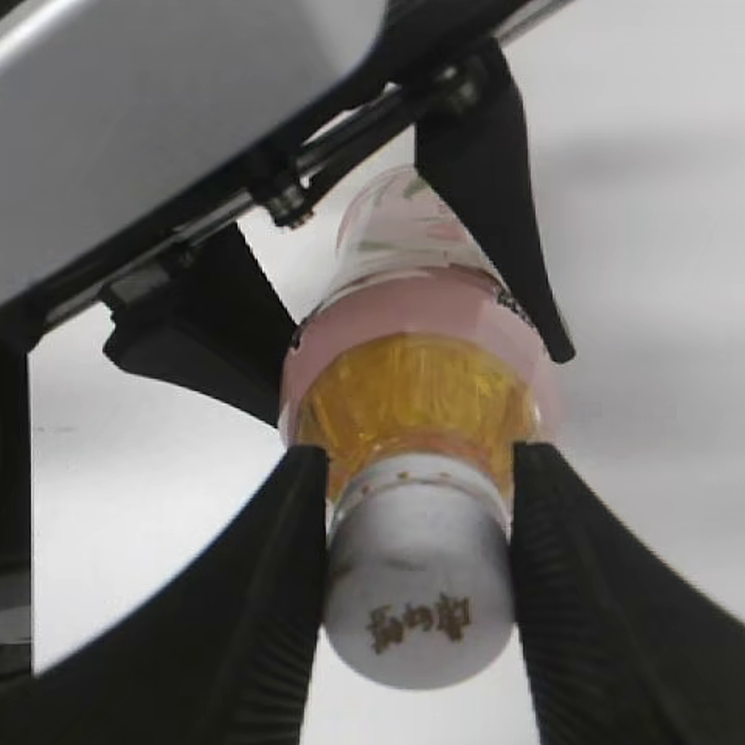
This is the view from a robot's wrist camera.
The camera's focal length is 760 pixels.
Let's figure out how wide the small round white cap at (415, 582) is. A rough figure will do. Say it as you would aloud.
twenty-five millimetres

